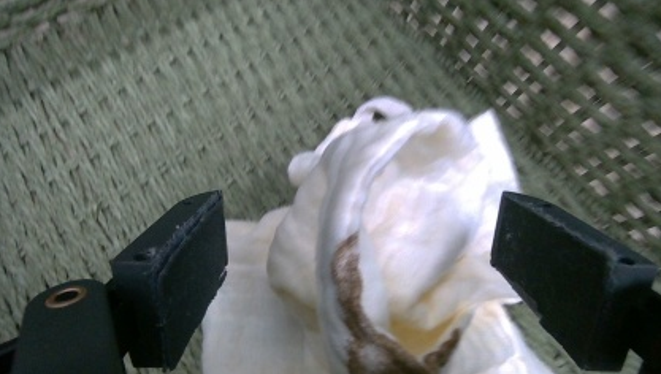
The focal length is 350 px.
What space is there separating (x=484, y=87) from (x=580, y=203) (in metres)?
0.07

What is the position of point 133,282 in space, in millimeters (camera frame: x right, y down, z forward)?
(-36, 17, 62)

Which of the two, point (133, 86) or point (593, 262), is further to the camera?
point (133, 86)

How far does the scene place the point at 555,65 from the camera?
0.463ft

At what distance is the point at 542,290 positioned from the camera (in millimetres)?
78

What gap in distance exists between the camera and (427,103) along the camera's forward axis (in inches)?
7.26

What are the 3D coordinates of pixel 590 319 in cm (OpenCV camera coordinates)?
(5.1, 2.6, 6.6)

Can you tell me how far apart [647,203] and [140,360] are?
0.611 ft

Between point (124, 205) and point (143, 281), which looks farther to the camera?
point (124, 205)

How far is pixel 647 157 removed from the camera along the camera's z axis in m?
0.13

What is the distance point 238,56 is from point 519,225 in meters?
0.17

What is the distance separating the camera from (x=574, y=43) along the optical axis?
131 mm

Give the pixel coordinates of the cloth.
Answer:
[398, 228]

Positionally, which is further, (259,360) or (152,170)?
(152,170)

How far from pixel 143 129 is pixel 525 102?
0.19m

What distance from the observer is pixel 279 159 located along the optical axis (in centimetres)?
17.7

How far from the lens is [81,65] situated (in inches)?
7.67

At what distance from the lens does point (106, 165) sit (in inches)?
6.91
